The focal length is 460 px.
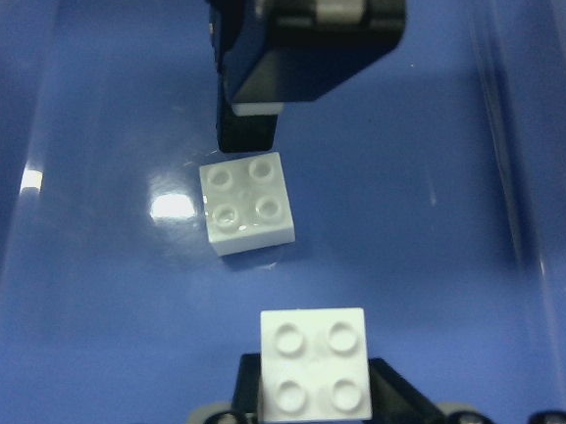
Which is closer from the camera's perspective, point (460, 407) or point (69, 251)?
point (460, 407)

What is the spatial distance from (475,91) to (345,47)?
0.142m

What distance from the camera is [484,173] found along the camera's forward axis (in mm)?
190

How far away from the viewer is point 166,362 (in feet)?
0.560

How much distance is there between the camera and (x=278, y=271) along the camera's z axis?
18.0cm

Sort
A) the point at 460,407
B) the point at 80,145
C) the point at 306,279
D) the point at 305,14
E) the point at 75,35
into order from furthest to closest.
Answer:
the point at 75,35 > the point at 80,145 > the point at 306,279 > the point at 460,407 > the point at 305,14

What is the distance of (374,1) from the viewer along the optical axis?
0.080 metres

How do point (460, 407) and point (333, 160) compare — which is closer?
point (460, 407)

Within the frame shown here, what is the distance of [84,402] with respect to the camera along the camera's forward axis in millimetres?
168

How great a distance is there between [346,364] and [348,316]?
0.046 ft

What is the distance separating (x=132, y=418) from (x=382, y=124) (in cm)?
15.4

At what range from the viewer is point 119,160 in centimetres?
20.0

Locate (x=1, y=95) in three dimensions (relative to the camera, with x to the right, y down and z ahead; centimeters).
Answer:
(-12.5, -5.2, 20.3)

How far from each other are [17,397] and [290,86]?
157mm

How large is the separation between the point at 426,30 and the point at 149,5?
0.135 m

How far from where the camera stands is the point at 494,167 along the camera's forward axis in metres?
0.191

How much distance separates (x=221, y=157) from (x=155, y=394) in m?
0.098

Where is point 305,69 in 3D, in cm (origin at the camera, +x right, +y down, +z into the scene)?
(0.4, -2.8, 9.0)

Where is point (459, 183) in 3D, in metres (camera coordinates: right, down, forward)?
(0.073, -0.012, 0.189)

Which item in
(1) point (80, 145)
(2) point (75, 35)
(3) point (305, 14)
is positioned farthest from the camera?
(2) point (75, 35)

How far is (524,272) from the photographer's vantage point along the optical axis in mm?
176

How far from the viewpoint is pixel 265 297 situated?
17.7 cm

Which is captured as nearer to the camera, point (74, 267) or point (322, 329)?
point (322, 329)
